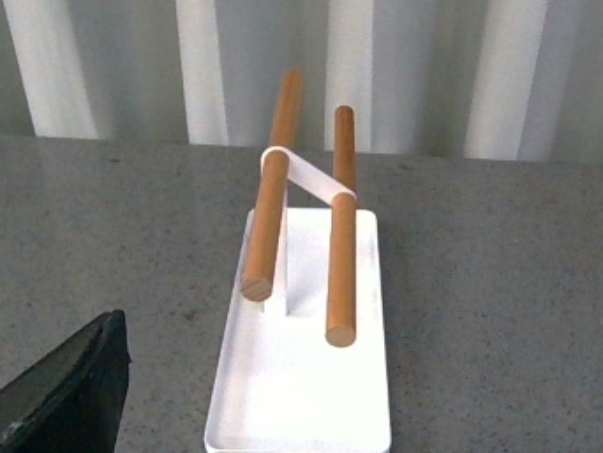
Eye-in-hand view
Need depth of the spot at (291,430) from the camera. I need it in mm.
425mm, roughly.
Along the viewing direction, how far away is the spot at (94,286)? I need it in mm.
Approximately 541mm.
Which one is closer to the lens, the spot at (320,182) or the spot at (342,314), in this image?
Pretty sure it's the spot at (342,314).
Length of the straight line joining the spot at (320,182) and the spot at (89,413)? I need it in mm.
353mm or so.
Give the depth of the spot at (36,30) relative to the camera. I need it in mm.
It's 668mm away.
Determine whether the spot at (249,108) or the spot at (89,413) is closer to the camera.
It looks like the spot at (89,413) is nearer.
